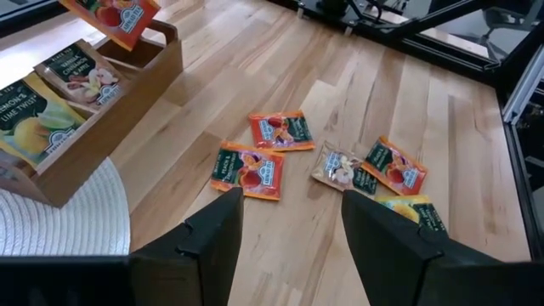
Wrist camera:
Estimate the distance from the camera to the spot at pixel (511,235).
=> 12.7 inches
When you look at this picture and think about how far things are from the camera, which would you say is nearer, the spot at pixel (141,102) or the spot at pixel (523,136)?
=> the spot at pixel (141,102)
If I'm looking through this camera, how far away is the spot at pixel (238,109)?
=> 14.6 inches
